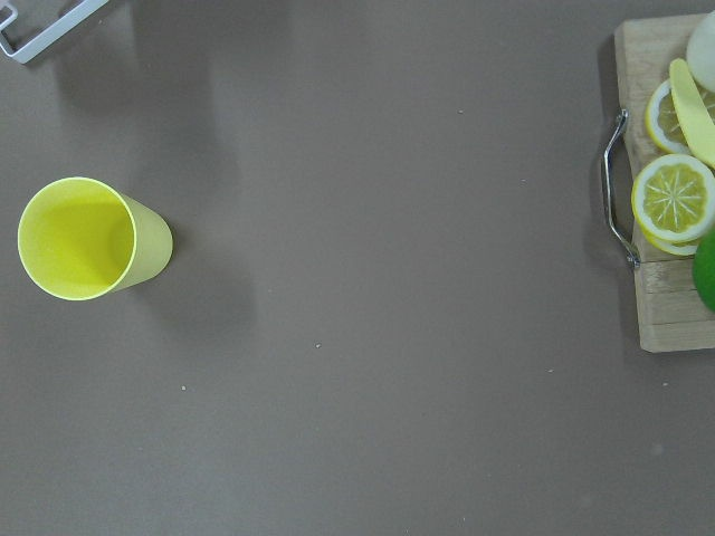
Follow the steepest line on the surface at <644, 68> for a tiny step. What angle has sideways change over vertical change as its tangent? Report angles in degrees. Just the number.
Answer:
88
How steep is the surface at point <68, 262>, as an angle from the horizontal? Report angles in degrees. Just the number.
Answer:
83
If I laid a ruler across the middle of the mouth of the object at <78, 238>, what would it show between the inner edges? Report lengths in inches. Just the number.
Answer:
3
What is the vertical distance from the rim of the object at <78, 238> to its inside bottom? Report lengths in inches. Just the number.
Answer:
3
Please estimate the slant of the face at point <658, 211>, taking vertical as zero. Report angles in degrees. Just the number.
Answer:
89
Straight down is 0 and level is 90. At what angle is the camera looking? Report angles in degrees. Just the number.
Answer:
3
